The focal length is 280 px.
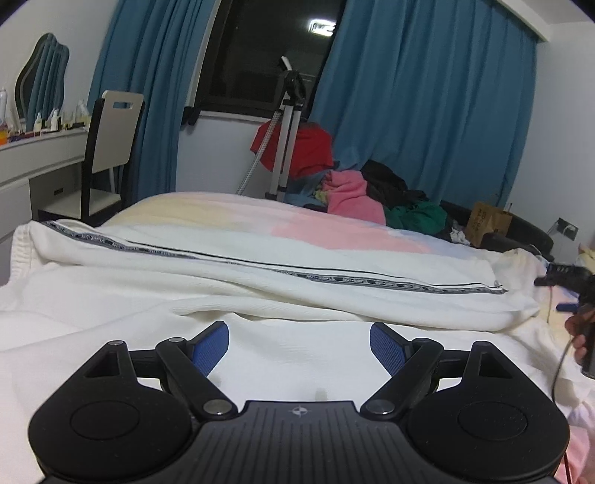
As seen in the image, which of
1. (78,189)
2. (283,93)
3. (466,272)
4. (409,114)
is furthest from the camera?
(409,114)

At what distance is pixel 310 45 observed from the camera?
1419 mm

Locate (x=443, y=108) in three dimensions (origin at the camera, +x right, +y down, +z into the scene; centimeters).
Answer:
(94.6, -100.9, 148.3)

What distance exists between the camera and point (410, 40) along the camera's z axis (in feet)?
4.160

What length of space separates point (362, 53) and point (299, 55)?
1.363 feet

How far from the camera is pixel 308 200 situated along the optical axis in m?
1.484

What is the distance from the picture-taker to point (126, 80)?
127.9cm

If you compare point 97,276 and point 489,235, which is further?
point 489,235

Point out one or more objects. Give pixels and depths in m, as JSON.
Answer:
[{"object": "bed", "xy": [222, 212], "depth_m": 0.539}]

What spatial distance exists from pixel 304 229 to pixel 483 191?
1.891m

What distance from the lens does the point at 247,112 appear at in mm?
1590

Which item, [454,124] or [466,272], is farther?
[454,124]

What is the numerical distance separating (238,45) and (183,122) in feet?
2.134

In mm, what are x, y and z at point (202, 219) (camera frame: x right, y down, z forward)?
(-186, -76, 498)

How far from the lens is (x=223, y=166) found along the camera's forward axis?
169.3cm

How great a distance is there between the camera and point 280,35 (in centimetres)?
138.8

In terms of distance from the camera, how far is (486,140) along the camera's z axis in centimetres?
158.4

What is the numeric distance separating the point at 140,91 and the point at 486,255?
6.694ft
